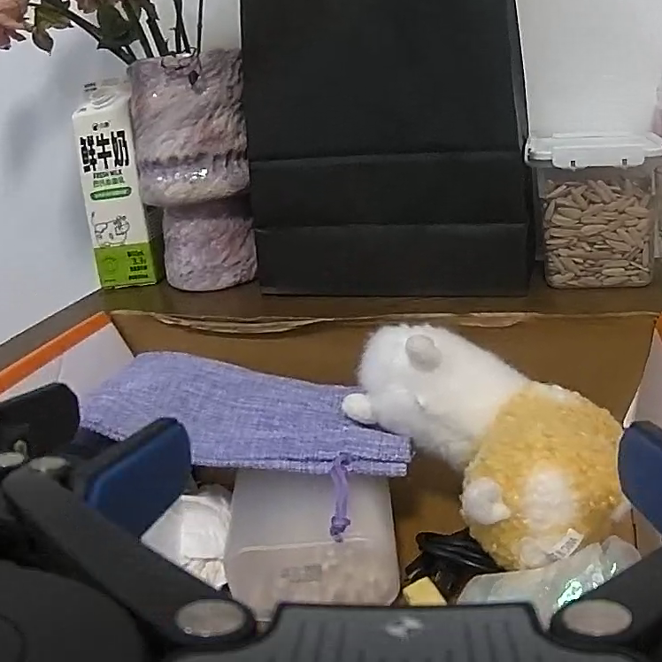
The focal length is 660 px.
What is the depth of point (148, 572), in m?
0.061
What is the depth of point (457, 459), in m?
0.257
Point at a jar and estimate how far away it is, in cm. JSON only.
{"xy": [594, 179], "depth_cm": 53.1}
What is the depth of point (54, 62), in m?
0.748
